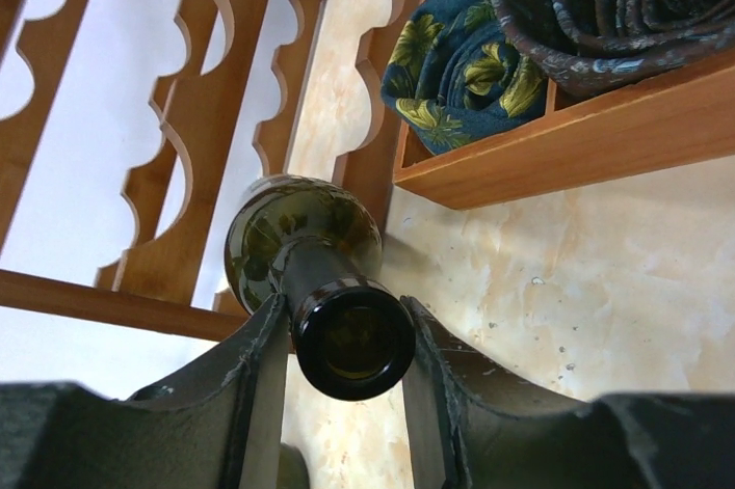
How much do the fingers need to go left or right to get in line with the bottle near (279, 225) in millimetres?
It comes to 28 mm to the left.

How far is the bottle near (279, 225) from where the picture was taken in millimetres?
187 mm.

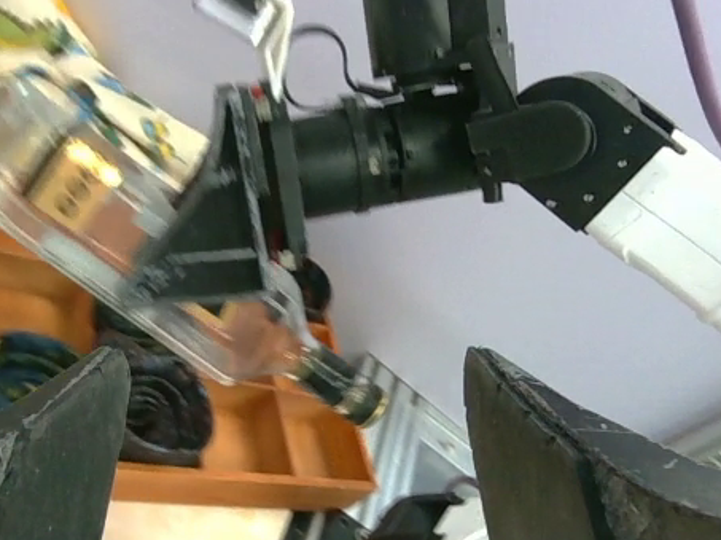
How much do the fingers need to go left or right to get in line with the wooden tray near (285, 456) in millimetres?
It comes to 8 mm to the left.

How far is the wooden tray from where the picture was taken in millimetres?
577 mm.

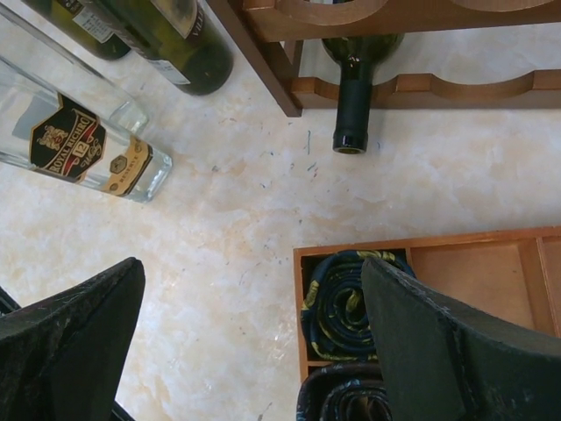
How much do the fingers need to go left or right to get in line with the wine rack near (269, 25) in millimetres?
It comes to 9 mm to the right.

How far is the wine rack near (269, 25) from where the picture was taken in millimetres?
253 mm.

